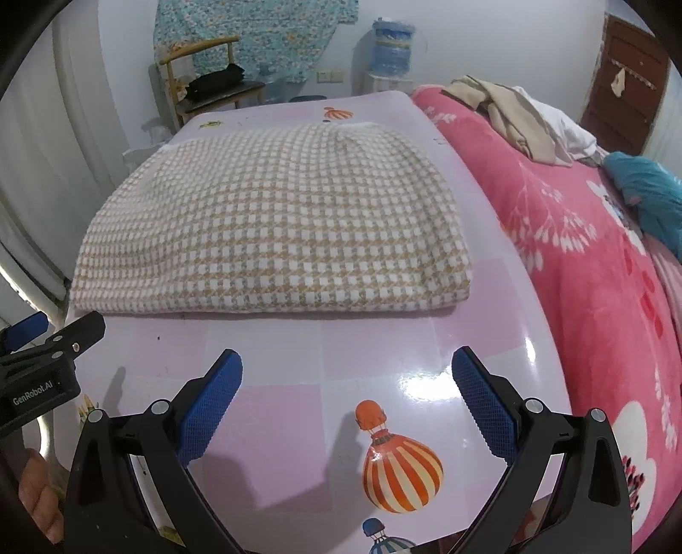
| folded checked garment in frame | Yes |
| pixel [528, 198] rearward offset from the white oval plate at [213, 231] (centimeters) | Not in frame |
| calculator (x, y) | No calculator in view |
| 3D distance between the pink table at [384, 354] and pixel [186, 351] (centimeters) | 14 |
